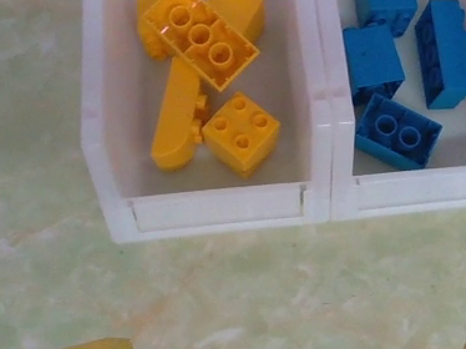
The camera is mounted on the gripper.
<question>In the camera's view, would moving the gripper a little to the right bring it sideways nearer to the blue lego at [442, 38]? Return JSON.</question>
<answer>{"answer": "yes"}</answer>
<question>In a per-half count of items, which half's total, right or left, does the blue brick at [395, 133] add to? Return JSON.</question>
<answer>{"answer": "right"}</answer>
